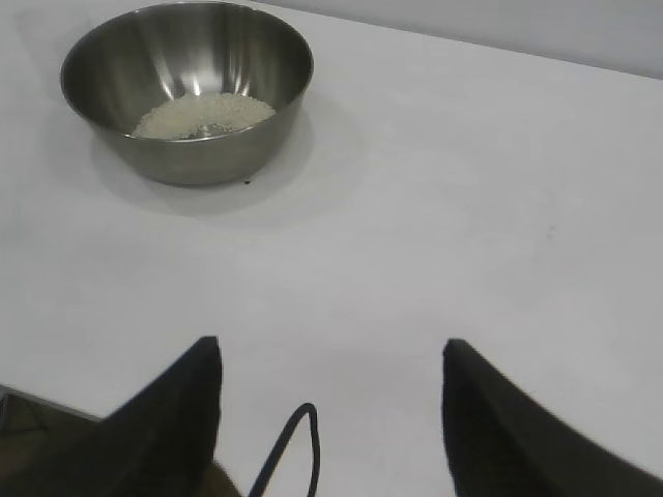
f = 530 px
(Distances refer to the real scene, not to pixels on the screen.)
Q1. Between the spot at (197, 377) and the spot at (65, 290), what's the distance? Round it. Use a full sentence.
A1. The real-world distance between the spot at (197, 377) and the spot at (65, 290) is approximately 13 in.

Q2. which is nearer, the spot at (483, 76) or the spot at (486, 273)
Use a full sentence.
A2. Of the two, the spot at (483, 76) and the spot at (486, 273), the one nearest the camera is the spot at (486, 273).

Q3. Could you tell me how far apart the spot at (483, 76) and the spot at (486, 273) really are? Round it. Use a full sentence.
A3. A string stretched from the spot at (483, 76) to the spot at (486, 273) would measure 11 in.

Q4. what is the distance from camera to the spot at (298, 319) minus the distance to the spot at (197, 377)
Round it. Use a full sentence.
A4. Along the viewing axis, the spot at (298, 319) lies beyond the spot at (197, 377) by 11 in.

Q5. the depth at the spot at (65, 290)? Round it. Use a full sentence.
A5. Looking through the camera, the spot at (65, 290) is about 16 in away.

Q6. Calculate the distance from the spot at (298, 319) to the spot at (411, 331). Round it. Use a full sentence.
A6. Going straight from the spot at (298, 319) to the spot at (411, 331) covers 3 in.

